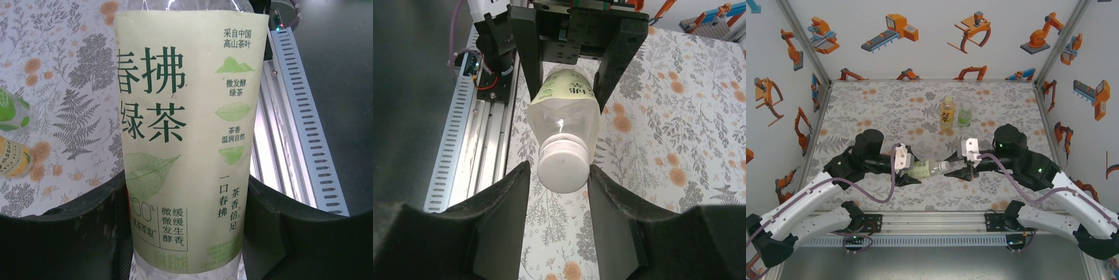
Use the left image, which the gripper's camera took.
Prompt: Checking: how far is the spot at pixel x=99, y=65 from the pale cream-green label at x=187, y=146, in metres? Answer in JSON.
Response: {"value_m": 0.471}

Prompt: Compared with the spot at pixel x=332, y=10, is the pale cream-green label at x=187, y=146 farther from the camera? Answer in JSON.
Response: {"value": false}

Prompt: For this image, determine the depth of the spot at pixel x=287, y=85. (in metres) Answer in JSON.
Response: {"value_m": 0.407}

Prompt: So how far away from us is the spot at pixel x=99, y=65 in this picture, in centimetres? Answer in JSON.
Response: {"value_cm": 48.2}

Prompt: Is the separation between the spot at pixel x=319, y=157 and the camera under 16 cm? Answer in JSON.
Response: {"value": false}

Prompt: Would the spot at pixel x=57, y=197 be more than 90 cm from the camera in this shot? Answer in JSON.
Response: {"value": false}

